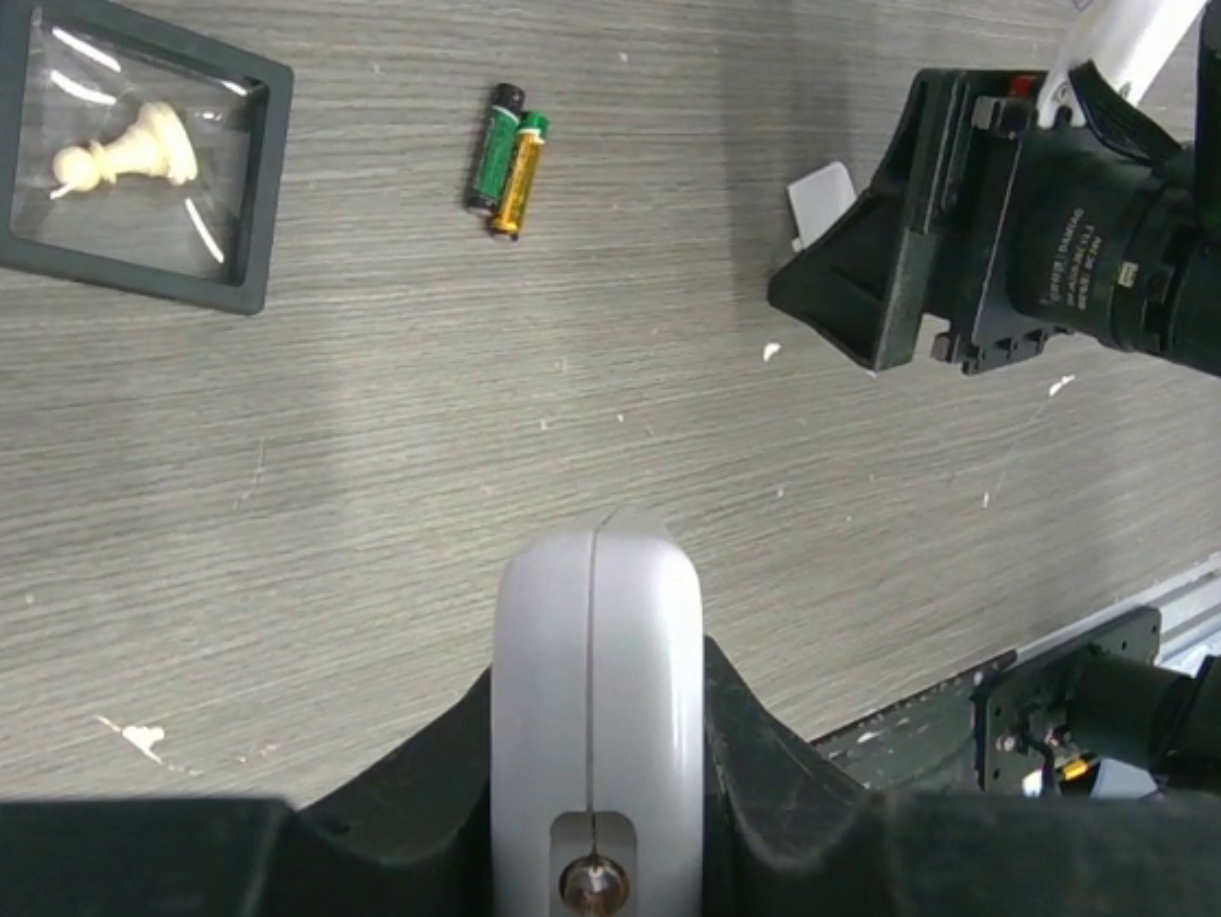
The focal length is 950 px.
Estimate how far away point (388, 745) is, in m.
0.33
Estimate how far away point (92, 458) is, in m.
0.27
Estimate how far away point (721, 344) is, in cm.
39.2
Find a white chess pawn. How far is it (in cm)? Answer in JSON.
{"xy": [152, 152], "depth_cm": 24.6}
